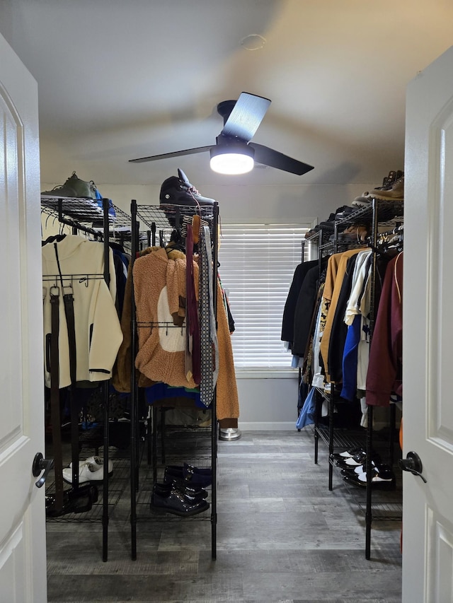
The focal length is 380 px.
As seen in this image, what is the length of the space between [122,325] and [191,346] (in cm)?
40

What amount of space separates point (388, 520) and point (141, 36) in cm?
291

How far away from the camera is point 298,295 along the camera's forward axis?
3.41m

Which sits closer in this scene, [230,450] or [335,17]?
[335,17]

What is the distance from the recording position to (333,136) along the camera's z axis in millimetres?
2750

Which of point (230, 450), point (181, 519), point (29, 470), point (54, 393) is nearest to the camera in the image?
point (29, 470)

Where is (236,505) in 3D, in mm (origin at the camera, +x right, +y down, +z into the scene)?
(67, 1336, 2508)

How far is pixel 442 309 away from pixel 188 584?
1.73 m

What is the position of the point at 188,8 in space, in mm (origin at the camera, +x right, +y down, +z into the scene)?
(-149, -1158, 1515)

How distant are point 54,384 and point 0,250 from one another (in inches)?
43.9

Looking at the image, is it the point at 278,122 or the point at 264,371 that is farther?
the point at 264,371

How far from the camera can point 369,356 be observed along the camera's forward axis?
2.00m

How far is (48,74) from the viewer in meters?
1.97

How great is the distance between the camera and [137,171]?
11.2 feet

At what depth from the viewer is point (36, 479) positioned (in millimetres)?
1097

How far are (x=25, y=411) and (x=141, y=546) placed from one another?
1.49 m

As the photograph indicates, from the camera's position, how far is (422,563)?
1055mm

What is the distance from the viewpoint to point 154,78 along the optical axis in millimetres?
2010

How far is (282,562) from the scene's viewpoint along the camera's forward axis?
6.48 ft

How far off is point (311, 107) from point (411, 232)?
1.57 metres

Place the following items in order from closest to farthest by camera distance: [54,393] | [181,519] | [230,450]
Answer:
[54,393]
[181,519]
[230,450]

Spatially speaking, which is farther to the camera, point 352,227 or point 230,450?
point 230,450

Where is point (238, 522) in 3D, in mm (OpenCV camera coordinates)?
(71, 1341, 2324)
